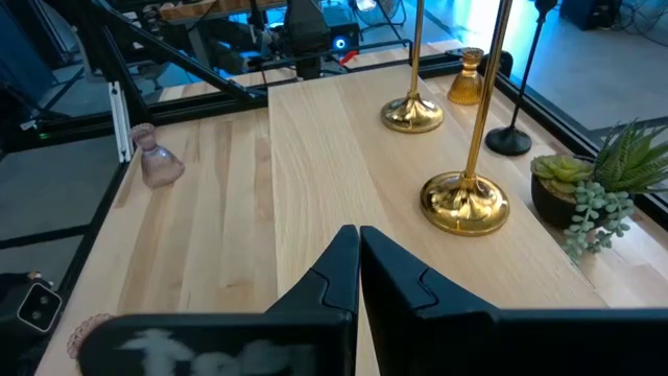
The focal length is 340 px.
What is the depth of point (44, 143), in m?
0.696
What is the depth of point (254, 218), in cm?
48.4
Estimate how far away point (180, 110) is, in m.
0.717
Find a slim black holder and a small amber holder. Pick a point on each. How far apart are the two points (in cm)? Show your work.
Slim black holder: pixel (511, 137), depth ≈ 53.4 cm
Small amber holder: pixel (467, 75), depth ≈ 63.9 cm
Difference in the image plane ≈ 13.5 cm
Depth difference = 63.9 − 53.4 = 10.5 cm
Straight-line distance = √(difference in the image plane² + depth difference²) = √(13.5² + 10.5²) = 17.1 cm
